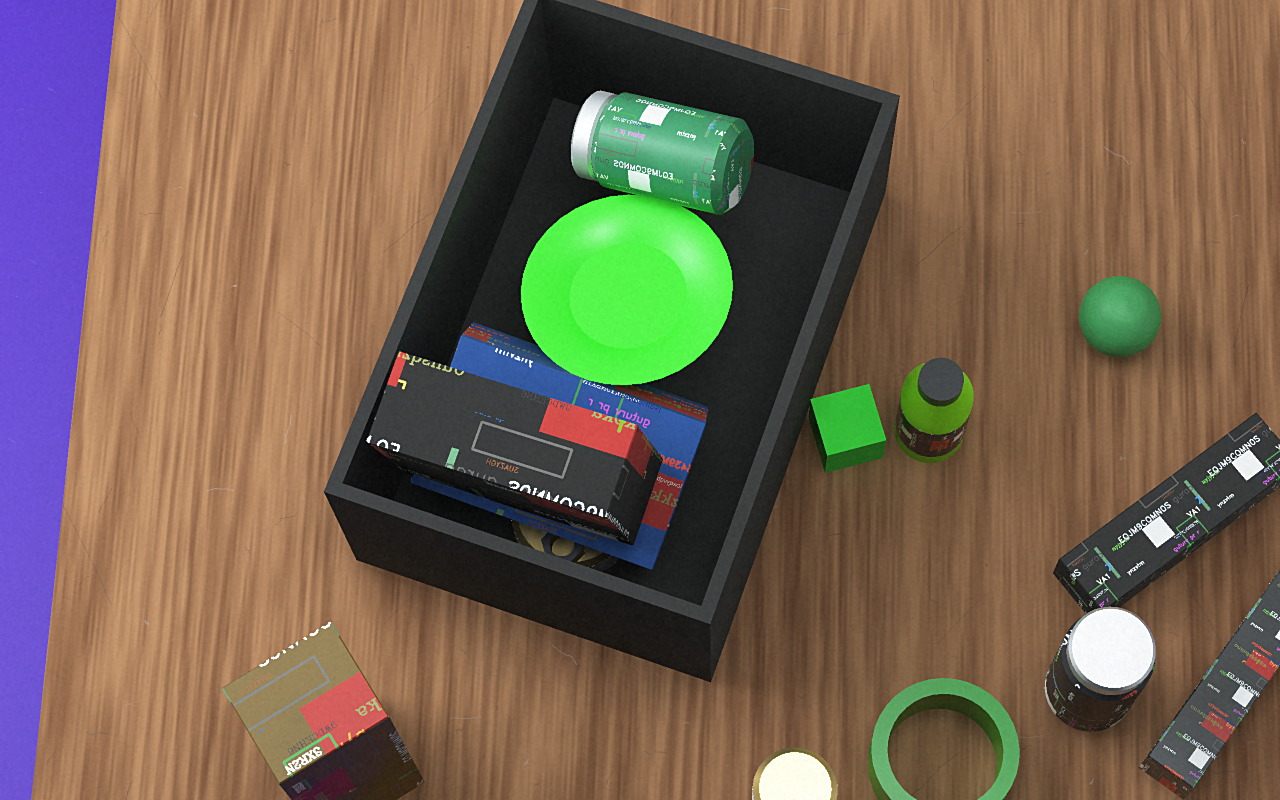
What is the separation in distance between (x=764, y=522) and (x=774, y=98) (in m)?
0.289

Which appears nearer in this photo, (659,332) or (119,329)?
(659,332)

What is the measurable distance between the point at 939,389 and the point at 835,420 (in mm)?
96

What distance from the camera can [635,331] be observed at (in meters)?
1.858

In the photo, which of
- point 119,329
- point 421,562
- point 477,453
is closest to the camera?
point 477,453

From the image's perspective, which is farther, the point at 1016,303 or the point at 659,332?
the point at 1016,303

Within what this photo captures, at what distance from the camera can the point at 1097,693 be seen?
179.9cm

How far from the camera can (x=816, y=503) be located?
195.4 centimetres

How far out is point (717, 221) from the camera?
2.018 meters

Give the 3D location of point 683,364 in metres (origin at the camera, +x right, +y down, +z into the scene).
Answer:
(0.028, -0.023, 1.834)

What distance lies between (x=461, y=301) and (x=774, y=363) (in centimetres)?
22.4

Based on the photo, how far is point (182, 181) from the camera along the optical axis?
80.39 inches

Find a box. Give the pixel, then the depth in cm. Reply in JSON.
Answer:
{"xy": [1173, 518], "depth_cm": 190.3}

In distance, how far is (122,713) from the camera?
1921 mm

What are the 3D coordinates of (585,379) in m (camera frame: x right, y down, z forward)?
(-0.035, -0.013, 1.834)

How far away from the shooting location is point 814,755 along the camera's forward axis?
5.795 feet

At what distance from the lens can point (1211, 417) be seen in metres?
1.966

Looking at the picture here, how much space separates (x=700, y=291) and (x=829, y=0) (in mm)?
324
